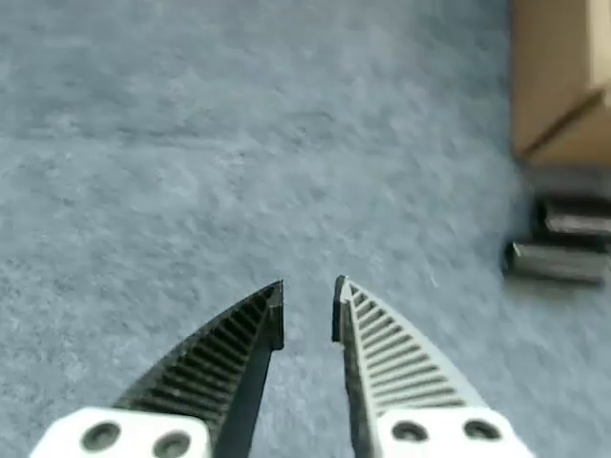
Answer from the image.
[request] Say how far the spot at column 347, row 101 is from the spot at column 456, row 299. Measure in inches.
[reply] 3.7 inches
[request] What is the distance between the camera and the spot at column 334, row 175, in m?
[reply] 0.183 meters
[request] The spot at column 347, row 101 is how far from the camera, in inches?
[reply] 7.3 inches
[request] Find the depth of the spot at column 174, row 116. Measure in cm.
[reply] 19.0 centimeters
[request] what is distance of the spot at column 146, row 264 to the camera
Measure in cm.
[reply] 18.6 centimeters
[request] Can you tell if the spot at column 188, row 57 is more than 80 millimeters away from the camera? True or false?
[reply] True
